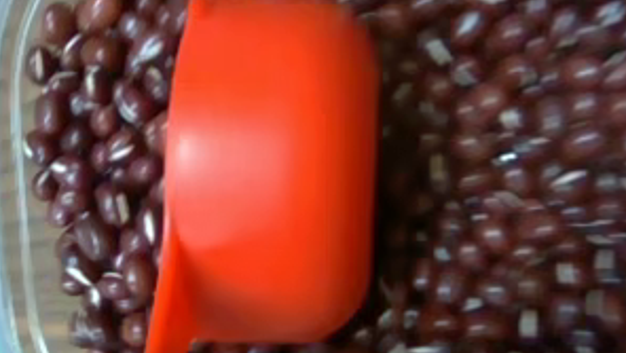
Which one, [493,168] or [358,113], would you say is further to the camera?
[493,168]

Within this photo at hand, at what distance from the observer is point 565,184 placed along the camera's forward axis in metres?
0.120

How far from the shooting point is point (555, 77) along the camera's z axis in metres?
0.120

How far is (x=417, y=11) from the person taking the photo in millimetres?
125

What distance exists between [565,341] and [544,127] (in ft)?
0.113

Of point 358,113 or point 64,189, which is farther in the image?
point 64,189

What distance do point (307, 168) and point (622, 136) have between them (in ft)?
0.169

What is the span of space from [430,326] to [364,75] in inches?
1.89

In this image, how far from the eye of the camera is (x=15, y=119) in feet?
0.396

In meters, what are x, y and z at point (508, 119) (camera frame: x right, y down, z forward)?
(0.031, -0.009, 0.122)

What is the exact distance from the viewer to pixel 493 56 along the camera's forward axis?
124 mm

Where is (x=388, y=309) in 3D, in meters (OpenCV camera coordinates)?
(0.013, 0.024, 0.128)

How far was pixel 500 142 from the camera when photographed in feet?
0.403

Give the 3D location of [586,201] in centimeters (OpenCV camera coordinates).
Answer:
(4.2, 0.4, 11.9)

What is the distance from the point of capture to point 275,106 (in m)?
0.096

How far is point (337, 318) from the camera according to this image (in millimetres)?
109

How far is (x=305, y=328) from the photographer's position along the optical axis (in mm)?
108

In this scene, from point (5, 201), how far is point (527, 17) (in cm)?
9.6

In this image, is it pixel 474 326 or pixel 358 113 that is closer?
pixel 358 113

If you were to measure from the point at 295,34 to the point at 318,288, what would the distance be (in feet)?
0.122
